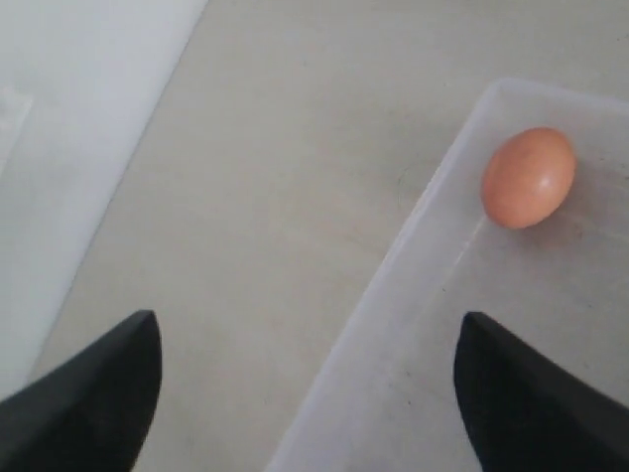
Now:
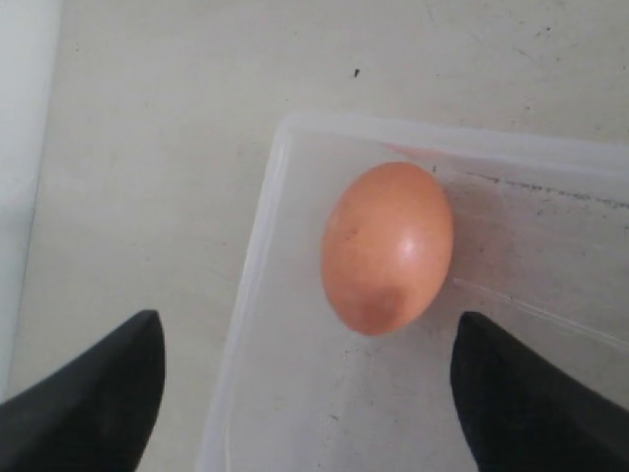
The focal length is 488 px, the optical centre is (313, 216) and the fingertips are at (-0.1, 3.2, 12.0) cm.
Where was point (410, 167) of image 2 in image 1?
[556, 132]
